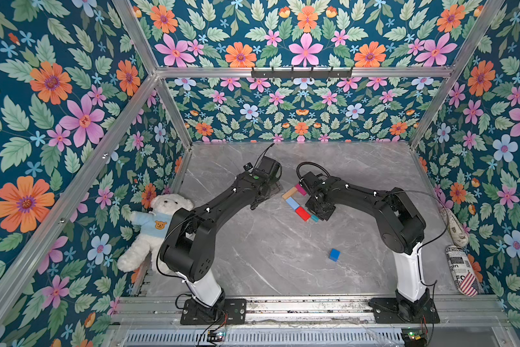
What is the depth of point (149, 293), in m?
0.79
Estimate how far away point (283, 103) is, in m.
1.09
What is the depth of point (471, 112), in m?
0.88
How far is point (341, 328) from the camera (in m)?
0.72
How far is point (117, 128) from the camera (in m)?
0.73
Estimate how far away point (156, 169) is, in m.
1.00
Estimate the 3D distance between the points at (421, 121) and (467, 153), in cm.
30.4
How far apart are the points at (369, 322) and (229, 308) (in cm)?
44.4
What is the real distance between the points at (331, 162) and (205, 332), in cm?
81.6
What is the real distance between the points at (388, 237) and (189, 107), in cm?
98.7
